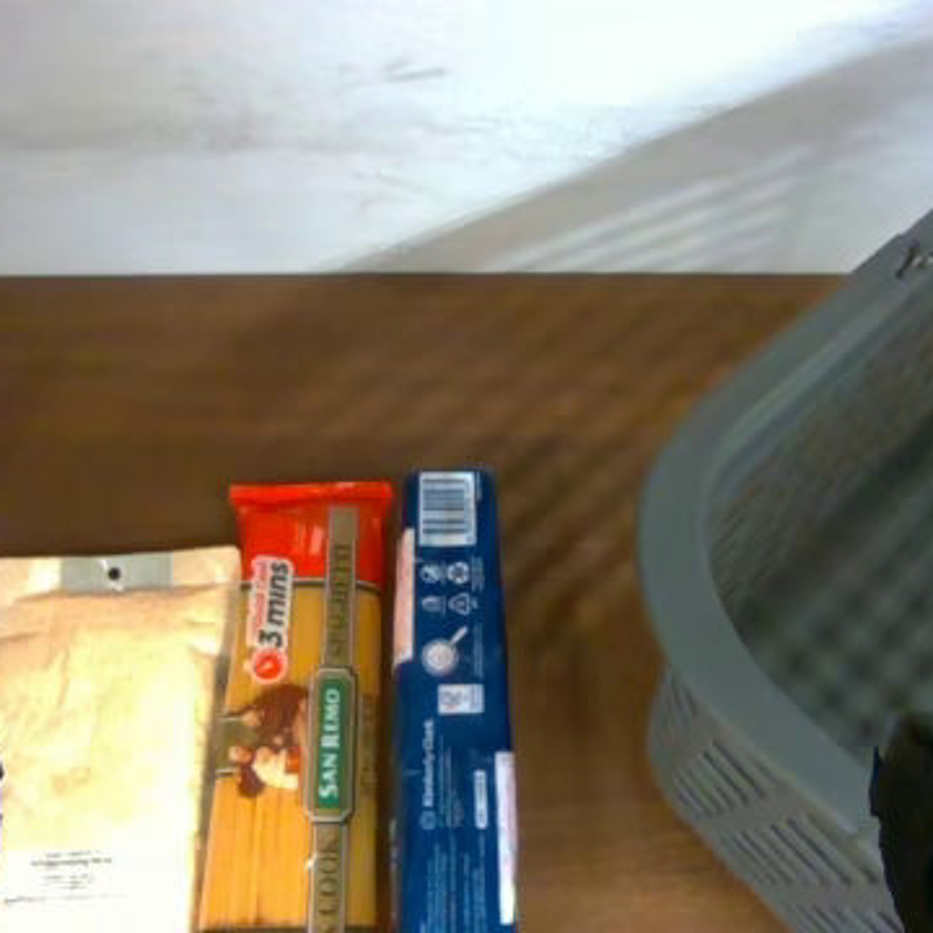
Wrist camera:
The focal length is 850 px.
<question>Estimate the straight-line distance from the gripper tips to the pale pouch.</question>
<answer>I estimate 450 millimetres.</answer>
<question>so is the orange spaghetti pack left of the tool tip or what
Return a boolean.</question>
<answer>True</answer>
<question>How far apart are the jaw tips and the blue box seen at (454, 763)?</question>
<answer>I'd put it at 323 millimetres.</answer>
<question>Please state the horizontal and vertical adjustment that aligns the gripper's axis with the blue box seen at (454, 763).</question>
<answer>It's 7 millimetres to the left and 230 millimetres down in the gripper's frame.</answer>
